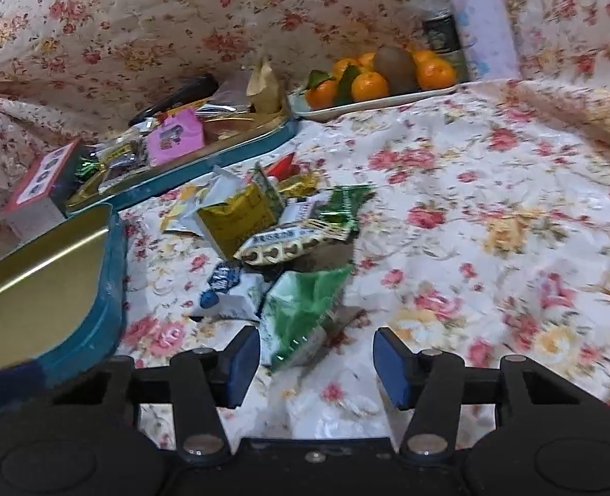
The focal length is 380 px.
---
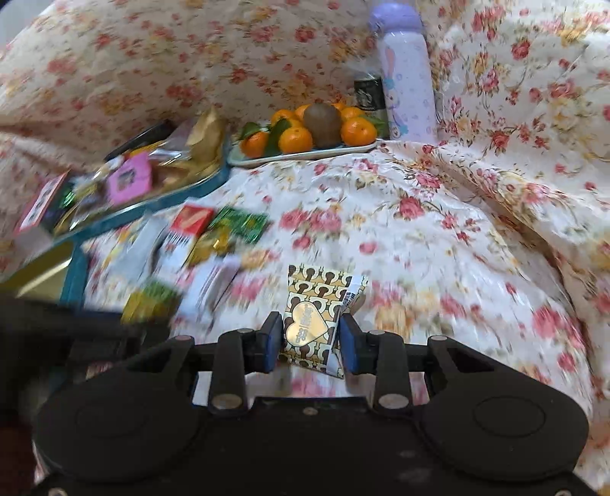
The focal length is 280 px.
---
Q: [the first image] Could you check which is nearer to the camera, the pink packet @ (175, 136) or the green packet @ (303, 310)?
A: Looks like the green packet.
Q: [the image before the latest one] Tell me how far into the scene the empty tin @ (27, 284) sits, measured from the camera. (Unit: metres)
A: About 0.356 m.
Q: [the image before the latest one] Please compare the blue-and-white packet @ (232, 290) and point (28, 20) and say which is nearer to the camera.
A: Closer: the blue-and-white packet @ (232, 290)
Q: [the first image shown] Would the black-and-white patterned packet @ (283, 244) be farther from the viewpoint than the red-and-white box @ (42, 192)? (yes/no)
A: no
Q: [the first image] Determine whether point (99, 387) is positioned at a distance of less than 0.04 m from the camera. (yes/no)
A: no
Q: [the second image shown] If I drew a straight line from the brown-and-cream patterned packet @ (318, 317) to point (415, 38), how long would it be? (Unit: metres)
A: My estimate is 0.326 m.
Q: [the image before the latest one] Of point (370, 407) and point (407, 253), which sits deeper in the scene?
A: Point (407, 253), it's more distant.
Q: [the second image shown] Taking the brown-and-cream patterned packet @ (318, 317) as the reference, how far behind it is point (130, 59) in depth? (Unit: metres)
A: 0.143 m farther.
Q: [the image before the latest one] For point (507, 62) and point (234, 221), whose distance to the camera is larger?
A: It would be point (507, 62).
